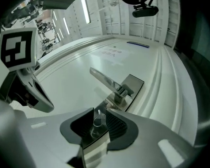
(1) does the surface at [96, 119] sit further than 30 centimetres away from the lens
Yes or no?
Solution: No.
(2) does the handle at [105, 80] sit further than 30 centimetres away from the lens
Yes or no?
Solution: No.
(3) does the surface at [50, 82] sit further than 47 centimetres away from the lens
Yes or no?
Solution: No.
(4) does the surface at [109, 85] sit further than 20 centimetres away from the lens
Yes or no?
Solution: No.
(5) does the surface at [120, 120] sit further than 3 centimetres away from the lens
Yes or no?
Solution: Yes.
